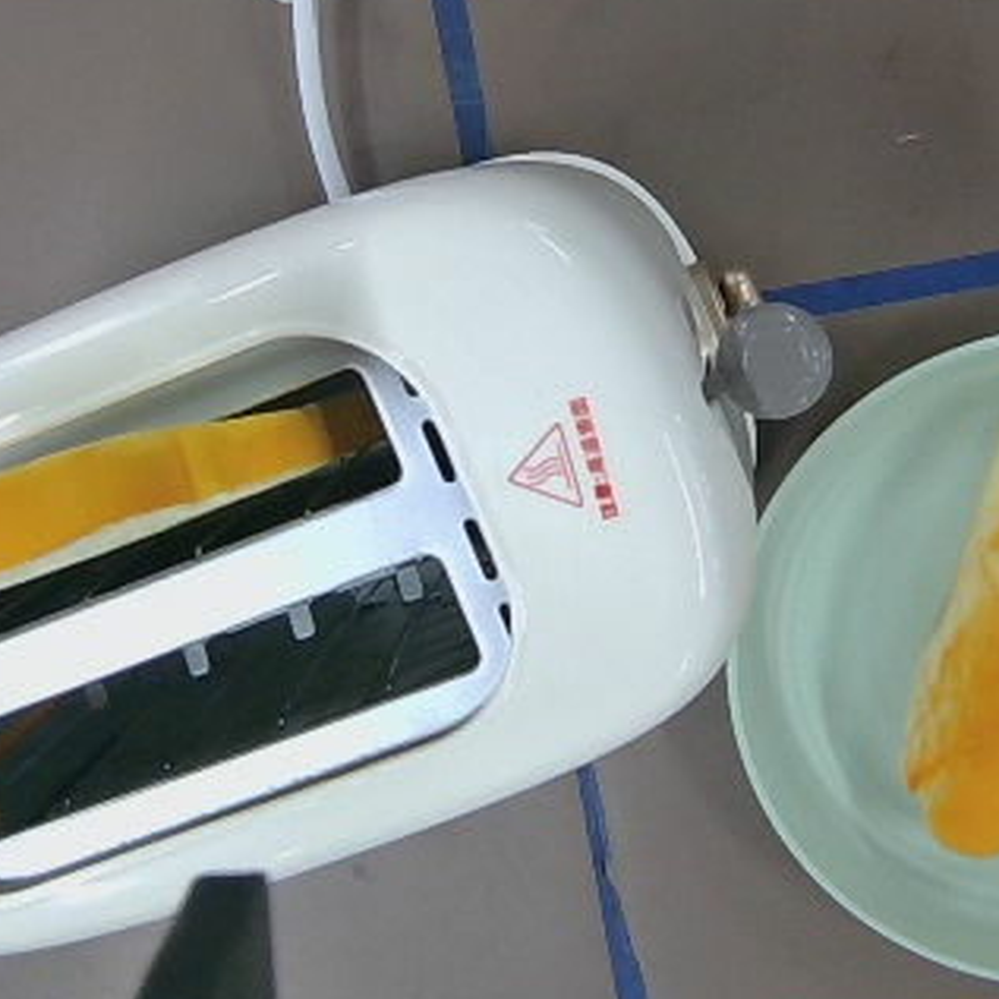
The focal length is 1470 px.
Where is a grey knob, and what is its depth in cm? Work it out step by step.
Pixel: (776, 357)
Edge pixels: (713, 360), (830, 360)
Span in the image = 830 - 713 = 117 px
True span ≈ 2.4 cm
Distance from the camera = focal length × true span / span in the image = 1470 × 2.4 / 117 = 30.2 cm
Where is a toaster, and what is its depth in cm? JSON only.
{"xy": [348, 657], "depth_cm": 34.1}
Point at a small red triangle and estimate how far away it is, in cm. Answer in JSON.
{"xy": [543, 467], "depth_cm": 28.8}
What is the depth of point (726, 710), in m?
0.460
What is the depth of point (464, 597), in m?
0.299
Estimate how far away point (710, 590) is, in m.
0.292
